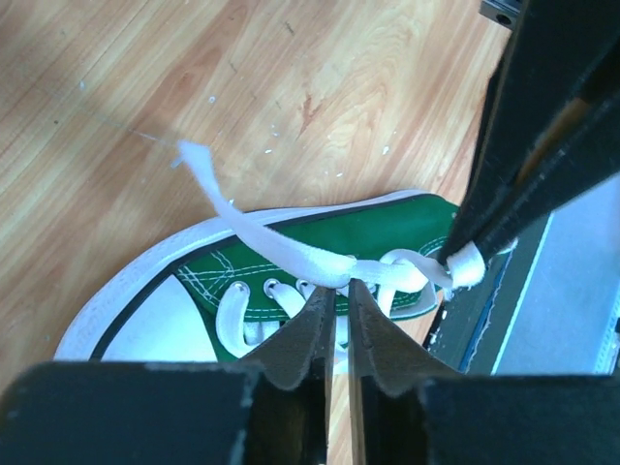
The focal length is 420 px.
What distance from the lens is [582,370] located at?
0.610m

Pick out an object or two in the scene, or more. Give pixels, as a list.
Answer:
- flat white laces (266,236)

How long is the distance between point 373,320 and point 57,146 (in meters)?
0.151

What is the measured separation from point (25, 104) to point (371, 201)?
0.178 meters

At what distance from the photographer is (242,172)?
0.229 metres

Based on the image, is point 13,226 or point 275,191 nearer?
point 13,226

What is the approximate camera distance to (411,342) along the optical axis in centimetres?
8.9

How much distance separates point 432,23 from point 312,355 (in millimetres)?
305

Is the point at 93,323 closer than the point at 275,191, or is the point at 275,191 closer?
the point at 93,323

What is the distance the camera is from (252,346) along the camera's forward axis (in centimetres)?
19.2

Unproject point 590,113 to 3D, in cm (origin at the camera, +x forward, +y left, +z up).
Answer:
(9.4, -6.6, 2.8)

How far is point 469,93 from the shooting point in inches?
13.79

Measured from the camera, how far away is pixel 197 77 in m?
0.209

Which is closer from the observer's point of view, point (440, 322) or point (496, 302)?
point (440, 322)

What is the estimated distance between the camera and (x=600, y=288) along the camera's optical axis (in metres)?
0.619

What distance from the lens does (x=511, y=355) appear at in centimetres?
44.7

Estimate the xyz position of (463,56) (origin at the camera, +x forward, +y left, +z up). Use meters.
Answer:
(0.340, -0.128, 0.147)

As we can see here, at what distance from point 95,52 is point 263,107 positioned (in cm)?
8.2
